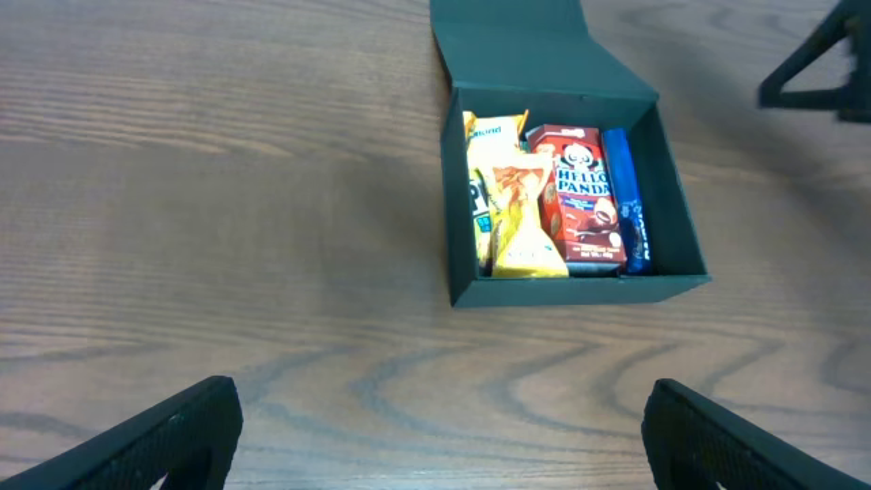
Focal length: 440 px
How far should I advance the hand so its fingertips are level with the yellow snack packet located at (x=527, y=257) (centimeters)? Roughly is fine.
25 centimeters
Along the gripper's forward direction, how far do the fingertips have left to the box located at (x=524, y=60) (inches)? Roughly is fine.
16 inches
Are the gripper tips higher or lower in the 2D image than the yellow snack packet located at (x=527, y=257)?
lower
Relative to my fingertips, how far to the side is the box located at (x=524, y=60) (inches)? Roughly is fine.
right: 3 inches
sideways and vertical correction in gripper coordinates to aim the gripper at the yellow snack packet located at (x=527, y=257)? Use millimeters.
right: 72 millimeters, then down: 95 millimeters
